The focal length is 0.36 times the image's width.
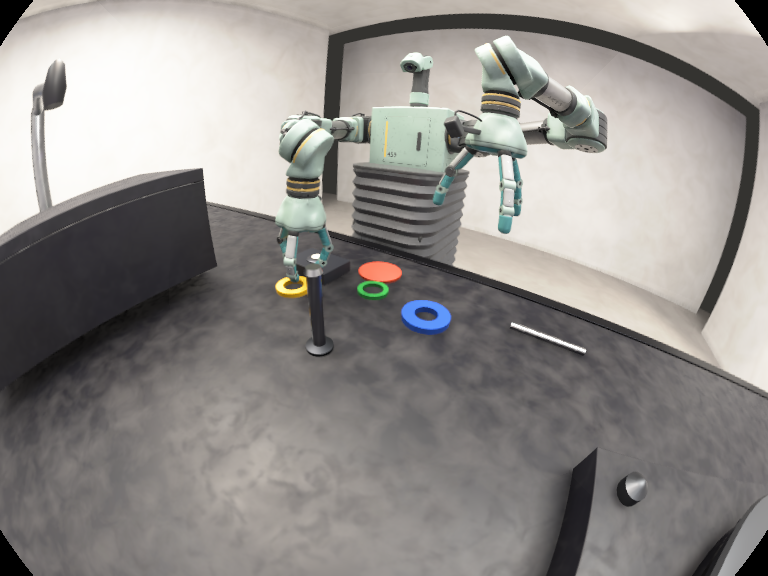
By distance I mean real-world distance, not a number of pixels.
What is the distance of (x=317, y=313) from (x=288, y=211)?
0.189 m

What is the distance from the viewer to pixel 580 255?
9.788 feet

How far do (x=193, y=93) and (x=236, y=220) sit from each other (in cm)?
235.4

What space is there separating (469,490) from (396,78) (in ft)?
14.993

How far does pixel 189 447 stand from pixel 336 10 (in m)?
4.099

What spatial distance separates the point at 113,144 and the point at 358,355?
2969mm

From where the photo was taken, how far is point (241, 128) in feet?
8.235

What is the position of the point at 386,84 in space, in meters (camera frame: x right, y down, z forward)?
(0.039, -3.145, 3.415)

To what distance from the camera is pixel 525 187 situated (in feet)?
10.102

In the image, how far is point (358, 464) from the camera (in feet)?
0.823

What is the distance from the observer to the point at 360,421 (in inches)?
11.86

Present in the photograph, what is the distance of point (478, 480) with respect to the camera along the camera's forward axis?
0.233m

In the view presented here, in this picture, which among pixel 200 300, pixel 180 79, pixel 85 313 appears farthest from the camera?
pixel 180 79

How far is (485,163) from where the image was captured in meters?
3.239

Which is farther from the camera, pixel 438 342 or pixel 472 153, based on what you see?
pixel 438 342

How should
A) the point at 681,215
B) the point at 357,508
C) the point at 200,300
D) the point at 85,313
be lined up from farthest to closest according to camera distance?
1. the point at 681,215
2. the point at 200,300
3. the point at 85,313
4. the point at 357,508

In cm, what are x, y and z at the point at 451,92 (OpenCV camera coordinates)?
(92.8, -268.9, 301.5)

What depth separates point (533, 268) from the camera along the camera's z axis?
8.933ft

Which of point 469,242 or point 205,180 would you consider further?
point 469,242

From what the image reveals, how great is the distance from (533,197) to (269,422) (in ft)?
12.260

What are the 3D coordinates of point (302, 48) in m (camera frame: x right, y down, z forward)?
(-1.105, -3.248, 2.584)

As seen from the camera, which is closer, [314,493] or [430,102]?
[314,493]

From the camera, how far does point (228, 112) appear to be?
89.58 inches
